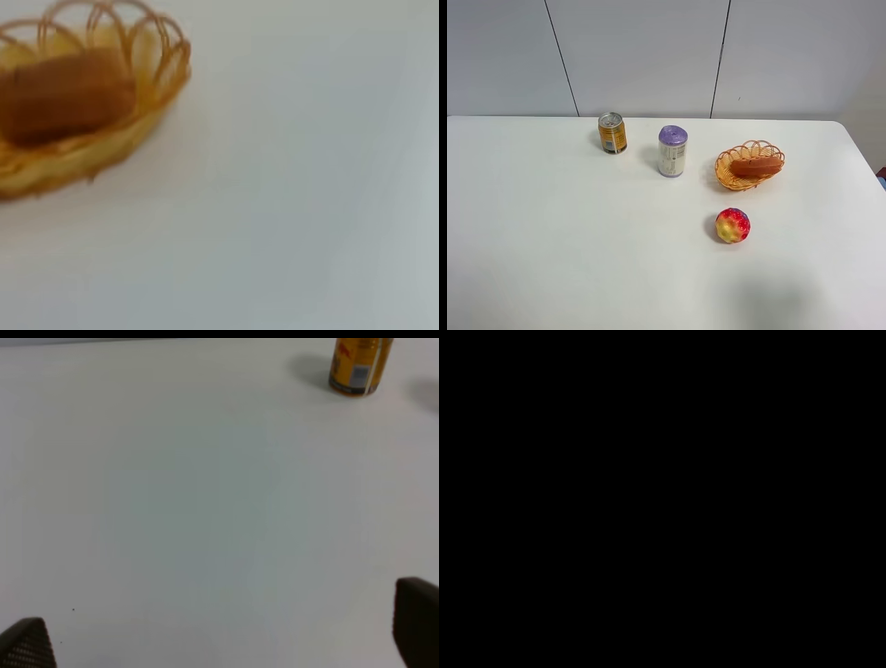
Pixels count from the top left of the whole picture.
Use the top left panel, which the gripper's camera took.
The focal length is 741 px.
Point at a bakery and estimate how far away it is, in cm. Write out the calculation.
Position in the image: (62, 94)
Edge pixels: (51, 59), (72, 134)
Apparent size = √((72 − 51)² + (134 − 59)²) = 78 px
Real size ≈ 4.1 cm
Depth = focal length × real size / apparent size = 741 × 4.1 / 78 = 38.9 cm
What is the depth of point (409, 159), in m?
0.45
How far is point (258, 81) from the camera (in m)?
0.48
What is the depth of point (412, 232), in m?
0.41
